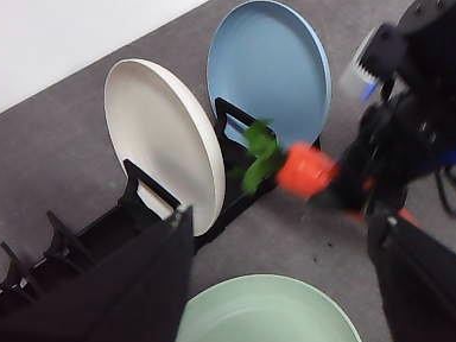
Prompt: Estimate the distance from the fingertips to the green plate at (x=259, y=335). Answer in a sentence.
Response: The Euclidean distance from the gripper fingertips to the green plate at (x=259, y=335) is 16.9in.

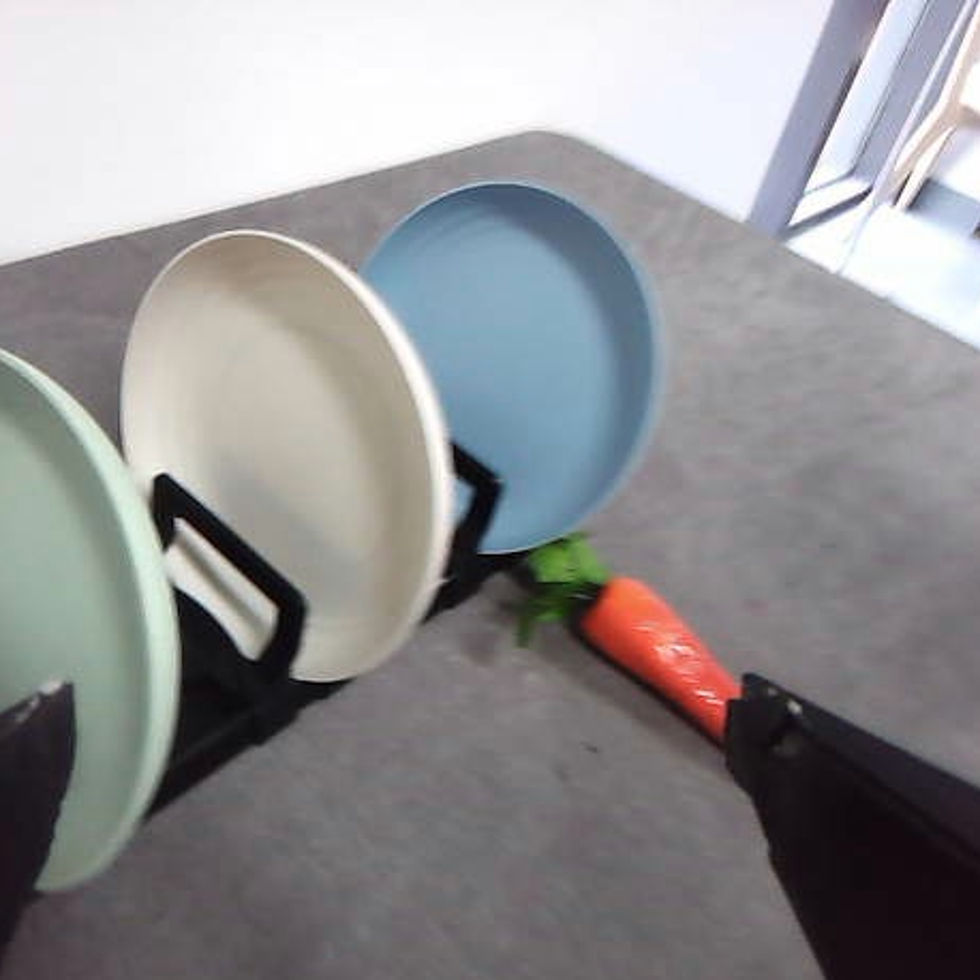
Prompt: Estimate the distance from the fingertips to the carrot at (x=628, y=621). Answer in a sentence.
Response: The Euclidean distance from the gripper fingertips to the carrot at (x=628, y=621) is 15.5in.

